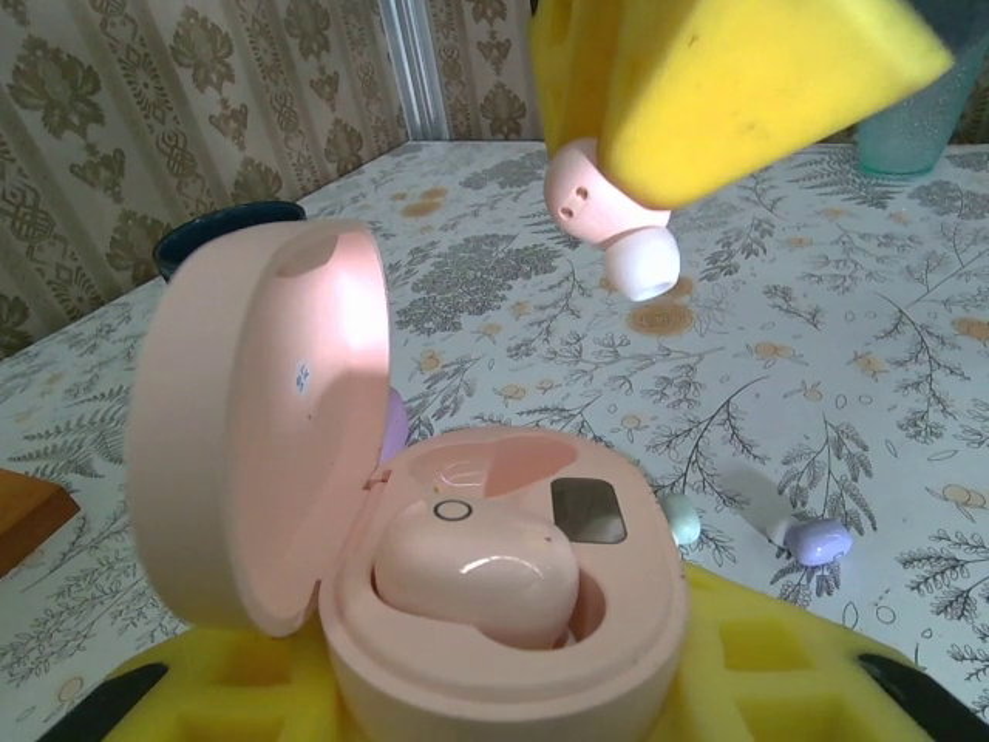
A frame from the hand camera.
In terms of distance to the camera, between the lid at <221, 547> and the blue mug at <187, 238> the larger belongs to the blue mug.
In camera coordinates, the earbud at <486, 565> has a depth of 6 cm.
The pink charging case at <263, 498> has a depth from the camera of 6 cm.
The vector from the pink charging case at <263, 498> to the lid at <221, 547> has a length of 2 cm.
